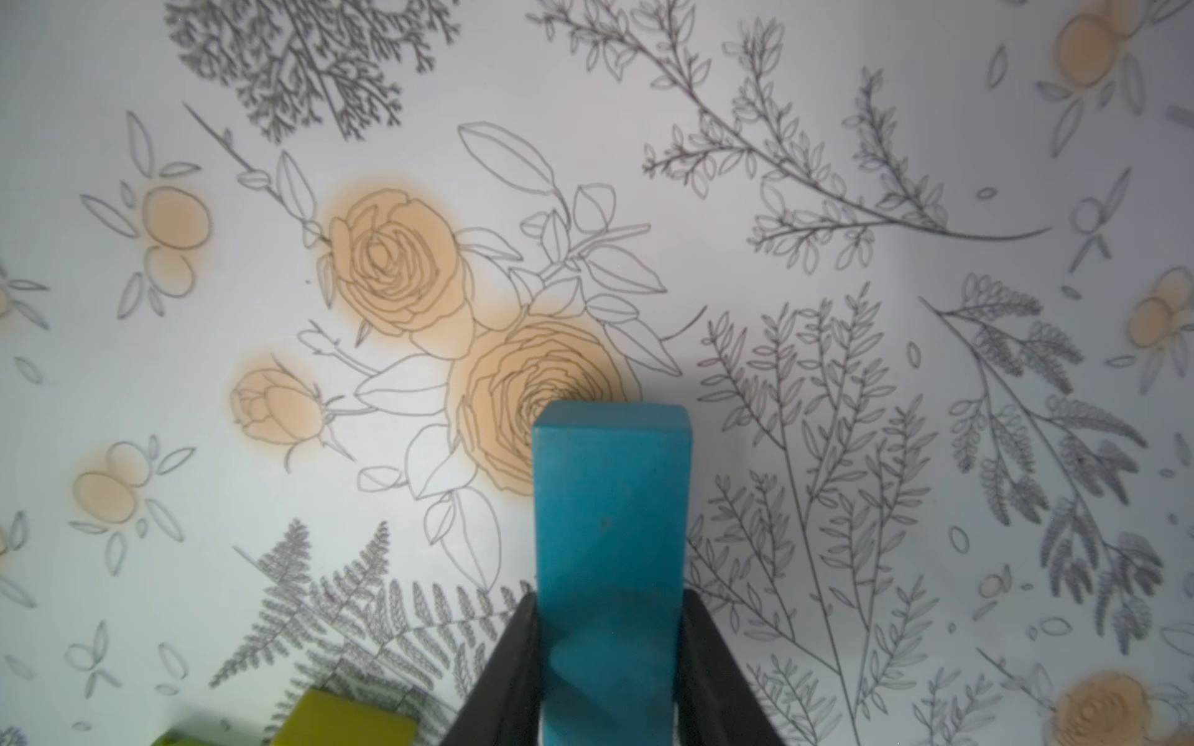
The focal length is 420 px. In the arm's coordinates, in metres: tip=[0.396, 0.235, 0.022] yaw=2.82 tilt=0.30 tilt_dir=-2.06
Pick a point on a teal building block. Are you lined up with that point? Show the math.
Teal building block: at (610, 517)
Spot straight below the gripper: (605, 614)
Offset right in the image: about 0.001 m
Offset up in the image: about 0.029 m
Image right, in the arm's axes = (cos(yaw), sin(yaw)) = (cos(2.82), sin(2.82)) = (-0.949, 0.316)
Image up, in the arm's axes = (-sin(yaw), cos(yaw)) = (-0.316, -0.949)
Move = offset right * image right + offset up * image up = 0.001 * (-0.949, 0.316) + 0.029 * (-0.316, -0.949) = (-0.010, -0.027) m
Target = tip + move = (0.396, 0.235) + (-0.010, -0.027) = (0.386, 0.208) m
Distance to move = sqrt((-0.010)^2 + (-0.027)^2) = 0.029 m
Lined up (within 0.02 m)? 0.029 >= 0.02, so no
